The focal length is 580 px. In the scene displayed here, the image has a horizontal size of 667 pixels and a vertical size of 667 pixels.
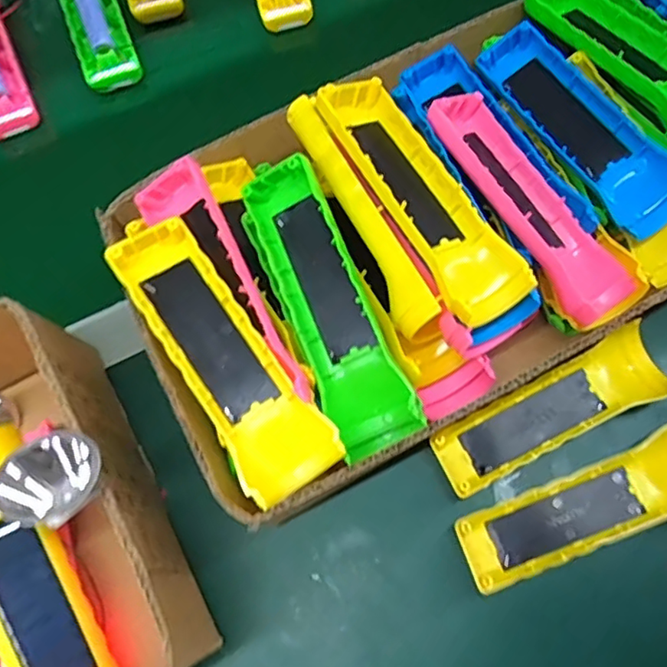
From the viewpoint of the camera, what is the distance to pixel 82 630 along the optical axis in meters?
0.32

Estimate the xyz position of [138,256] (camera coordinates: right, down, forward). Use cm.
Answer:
(-10.2, -4.1, 32.8)

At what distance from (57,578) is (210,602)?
82 mm

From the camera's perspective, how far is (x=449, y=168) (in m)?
0.32

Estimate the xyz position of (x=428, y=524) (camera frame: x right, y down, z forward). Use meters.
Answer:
(0.059, 0.117, 0.346)

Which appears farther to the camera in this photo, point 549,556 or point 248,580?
point 248,580

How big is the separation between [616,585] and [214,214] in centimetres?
31.2

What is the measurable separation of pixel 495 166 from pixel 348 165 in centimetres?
9.7

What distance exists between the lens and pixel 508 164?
1.143 ft

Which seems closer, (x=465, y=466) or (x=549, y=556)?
(x=549, y=556)

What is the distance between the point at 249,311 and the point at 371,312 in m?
0.06

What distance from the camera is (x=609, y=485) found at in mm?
333

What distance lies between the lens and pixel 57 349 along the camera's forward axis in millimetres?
341

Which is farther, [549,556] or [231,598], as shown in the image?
[231,598]

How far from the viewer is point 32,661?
1.006 feet

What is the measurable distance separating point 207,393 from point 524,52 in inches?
11.42

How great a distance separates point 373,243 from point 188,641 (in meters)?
0.22

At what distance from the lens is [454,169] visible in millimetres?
323

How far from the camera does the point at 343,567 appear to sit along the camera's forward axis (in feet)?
1.14

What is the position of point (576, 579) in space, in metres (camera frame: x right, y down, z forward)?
(0.144, 0.146, 0.323)

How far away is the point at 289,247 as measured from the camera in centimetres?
33.7
